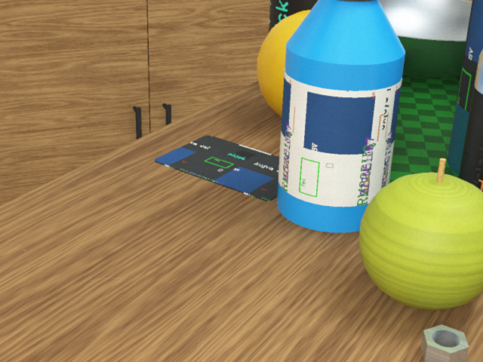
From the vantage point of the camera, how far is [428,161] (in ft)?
1.563

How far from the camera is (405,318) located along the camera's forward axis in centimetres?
32.7

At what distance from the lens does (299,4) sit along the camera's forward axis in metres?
0.553

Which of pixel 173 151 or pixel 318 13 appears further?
pixel 173 151

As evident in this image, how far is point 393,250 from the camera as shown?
30.9cm

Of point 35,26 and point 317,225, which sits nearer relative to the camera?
point 317,225

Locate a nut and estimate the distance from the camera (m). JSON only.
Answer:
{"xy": [444, 345], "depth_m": 0.309}

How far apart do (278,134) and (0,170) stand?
1.064 meters

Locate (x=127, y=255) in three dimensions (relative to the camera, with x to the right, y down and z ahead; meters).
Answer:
(-0.054, 0.036, 0.367)

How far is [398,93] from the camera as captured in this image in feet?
1.236

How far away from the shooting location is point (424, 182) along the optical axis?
319 millimetres

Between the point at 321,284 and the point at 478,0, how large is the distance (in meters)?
0.190

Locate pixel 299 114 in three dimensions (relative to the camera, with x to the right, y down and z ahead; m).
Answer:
(0.028, -0.033, 0.374)

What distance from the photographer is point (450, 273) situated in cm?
30.4

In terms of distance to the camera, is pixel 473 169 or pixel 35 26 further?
pixel 35 26

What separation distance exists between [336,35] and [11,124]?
1174 mm

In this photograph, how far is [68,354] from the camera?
0.983ft

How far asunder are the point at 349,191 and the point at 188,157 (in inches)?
4.99
